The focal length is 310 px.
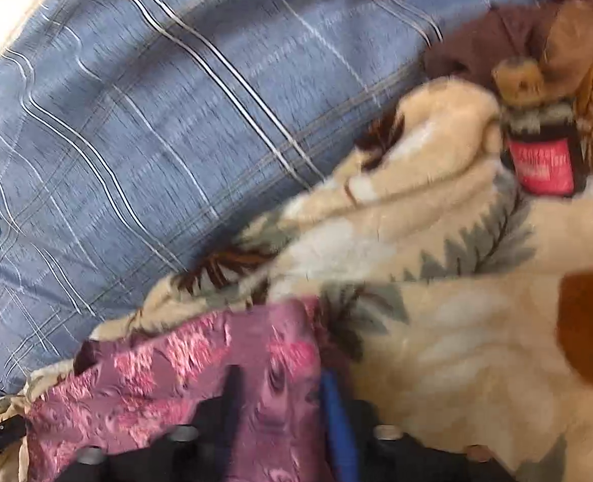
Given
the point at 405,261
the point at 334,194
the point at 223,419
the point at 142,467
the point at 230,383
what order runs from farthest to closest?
the point at 334,194 > the point at 405,261 > the point at 230,383 > the point at 223,419 > the point at 142,467

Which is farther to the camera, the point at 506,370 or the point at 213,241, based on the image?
the point at 213,241

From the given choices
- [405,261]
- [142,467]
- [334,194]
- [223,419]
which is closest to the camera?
[142,467]

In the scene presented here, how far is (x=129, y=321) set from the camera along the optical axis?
303 mm

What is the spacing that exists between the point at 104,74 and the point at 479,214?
318 mm

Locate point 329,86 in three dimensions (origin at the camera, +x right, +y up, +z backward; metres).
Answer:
(0.027, 0.125, -0.227)

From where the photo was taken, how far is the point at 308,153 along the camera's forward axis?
24.6 cm

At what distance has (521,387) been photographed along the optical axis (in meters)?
0.10

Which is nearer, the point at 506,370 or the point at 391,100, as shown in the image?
the point at 506,370

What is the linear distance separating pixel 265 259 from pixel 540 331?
19.8 cm

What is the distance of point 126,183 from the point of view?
25.9 centimetres

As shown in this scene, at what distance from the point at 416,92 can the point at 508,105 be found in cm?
7.5

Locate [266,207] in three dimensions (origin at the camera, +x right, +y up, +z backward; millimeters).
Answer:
(-25, 29, -264)

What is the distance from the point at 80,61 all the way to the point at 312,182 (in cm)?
24.6

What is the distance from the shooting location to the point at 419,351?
0.14 meters

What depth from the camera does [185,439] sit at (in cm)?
6.6

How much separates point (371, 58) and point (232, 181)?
15.8 cm

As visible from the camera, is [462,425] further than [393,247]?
No

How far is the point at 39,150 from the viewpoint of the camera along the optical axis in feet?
0.78

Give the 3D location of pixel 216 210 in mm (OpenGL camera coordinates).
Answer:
(-70, 28, -267)

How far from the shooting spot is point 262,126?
0.790 feet

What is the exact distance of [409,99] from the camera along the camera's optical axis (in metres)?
0.22

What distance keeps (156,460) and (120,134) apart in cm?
27.2
